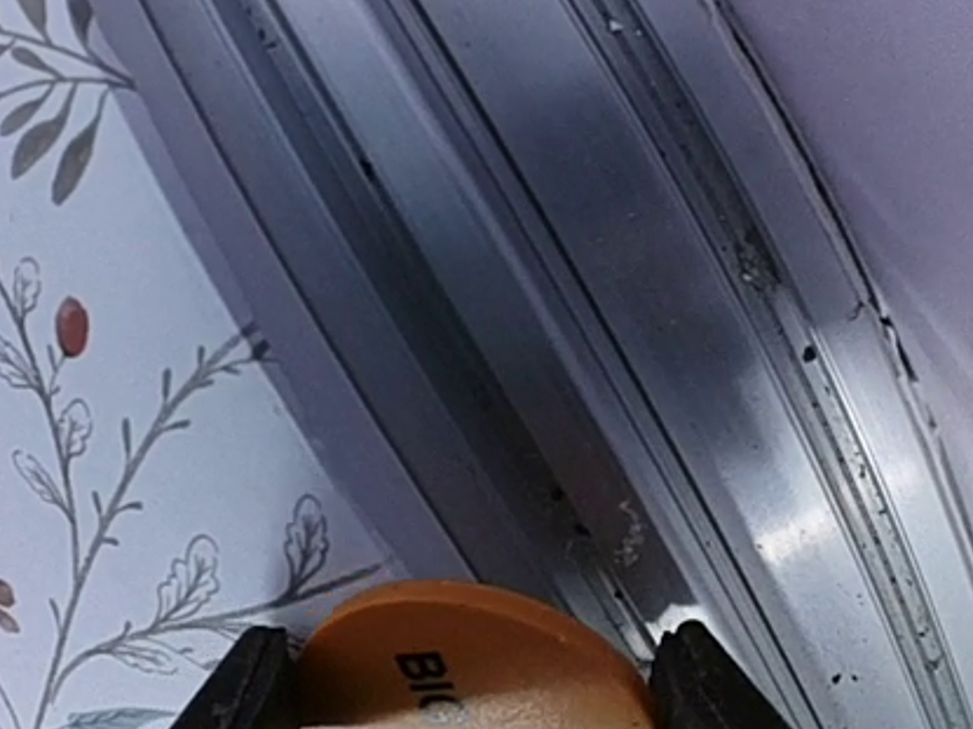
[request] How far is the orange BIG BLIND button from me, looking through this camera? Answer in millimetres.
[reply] Somewhere near 77 millimetres.
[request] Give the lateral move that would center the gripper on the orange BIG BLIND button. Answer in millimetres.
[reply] Around 2 millimetres left.
